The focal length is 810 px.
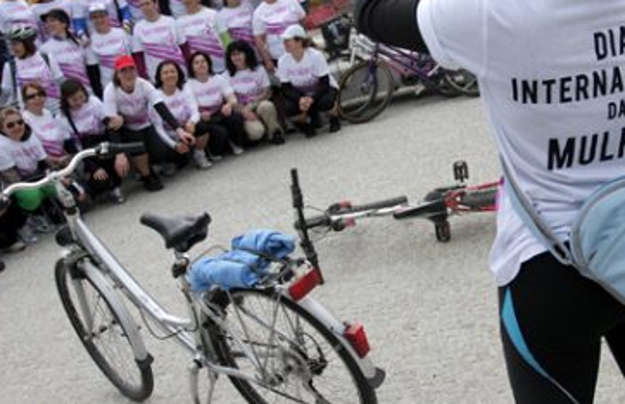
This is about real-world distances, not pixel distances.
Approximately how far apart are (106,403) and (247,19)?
5.87 meters

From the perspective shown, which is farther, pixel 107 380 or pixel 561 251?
pixel 107 380

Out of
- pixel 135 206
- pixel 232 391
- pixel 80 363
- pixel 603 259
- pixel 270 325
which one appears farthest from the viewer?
pixel 135 206

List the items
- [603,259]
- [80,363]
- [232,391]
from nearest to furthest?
[603,259], [232,391], [80,363]

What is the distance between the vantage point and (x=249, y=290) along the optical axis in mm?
2949

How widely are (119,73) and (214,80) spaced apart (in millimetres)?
1040

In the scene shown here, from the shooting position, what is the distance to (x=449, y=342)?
12.1 ft

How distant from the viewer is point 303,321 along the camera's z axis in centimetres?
295

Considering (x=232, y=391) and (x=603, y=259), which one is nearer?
(x=603, y=259)

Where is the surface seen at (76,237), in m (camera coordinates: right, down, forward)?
(-1.04, 0.15, 3.66)

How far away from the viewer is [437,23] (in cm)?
147

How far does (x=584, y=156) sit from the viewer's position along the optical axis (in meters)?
1.52

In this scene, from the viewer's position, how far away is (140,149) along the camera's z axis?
360cm

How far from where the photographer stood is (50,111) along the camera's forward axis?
8104 mm

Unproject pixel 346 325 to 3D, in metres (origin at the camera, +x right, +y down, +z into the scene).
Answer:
(0.12, 0.43, 2.86)

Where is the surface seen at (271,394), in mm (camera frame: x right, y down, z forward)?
(-160, 771, 3302)

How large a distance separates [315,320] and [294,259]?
0.74 feet

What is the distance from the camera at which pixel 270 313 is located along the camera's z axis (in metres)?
2.94

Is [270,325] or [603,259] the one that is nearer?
[603,259]

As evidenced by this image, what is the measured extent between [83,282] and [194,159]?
15.1 feet

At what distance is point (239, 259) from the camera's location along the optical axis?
9.61 ft

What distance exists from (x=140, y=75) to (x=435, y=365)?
6.44m

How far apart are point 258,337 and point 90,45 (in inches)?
257
